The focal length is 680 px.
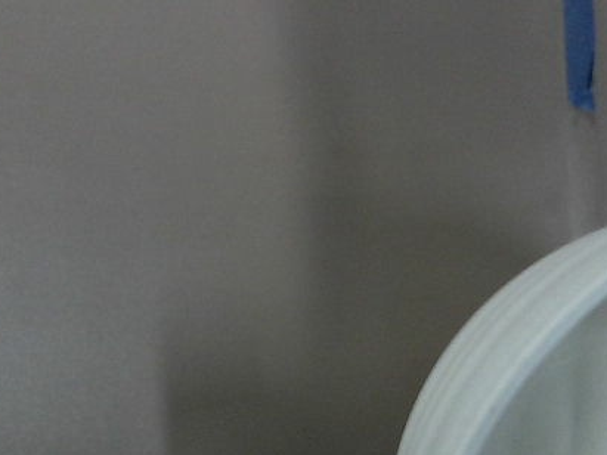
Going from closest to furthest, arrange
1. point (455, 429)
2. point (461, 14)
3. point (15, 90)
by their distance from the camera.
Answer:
point (455, 429) → point (15, 90) → point (461, 14)

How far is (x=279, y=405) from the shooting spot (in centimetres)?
17.9

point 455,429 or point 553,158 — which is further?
point 553,158

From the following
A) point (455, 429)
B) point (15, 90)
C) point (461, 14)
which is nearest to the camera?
point (455, 429)

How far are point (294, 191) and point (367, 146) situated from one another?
0.075 ft

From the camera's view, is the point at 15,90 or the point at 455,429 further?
the point at 15,90

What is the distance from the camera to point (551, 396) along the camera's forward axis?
0.635ft

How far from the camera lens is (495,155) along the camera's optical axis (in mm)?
190

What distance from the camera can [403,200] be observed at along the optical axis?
185mm

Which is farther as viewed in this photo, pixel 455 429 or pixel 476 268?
pixel 476 268

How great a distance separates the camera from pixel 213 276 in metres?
0.17

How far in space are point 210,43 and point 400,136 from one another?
0.05 meters

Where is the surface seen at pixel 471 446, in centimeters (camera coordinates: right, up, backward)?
(2.9, -3.8, -11.5)

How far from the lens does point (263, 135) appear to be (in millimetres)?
178

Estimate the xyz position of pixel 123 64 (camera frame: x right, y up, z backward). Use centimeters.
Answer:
(-4.3, 3.9, -17.1)

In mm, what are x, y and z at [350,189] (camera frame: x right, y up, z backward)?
(13, 10, -182)

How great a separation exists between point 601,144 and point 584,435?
0.280 feet

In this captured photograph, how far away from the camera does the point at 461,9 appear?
188 mm

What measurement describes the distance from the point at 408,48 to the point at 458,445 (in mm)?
110

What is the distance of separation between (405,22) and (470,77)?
23 mm

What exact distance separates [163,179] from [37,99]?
0.111 ft

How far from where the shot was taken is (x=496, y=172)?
0.19m

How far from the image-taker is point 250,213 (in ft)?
0.58
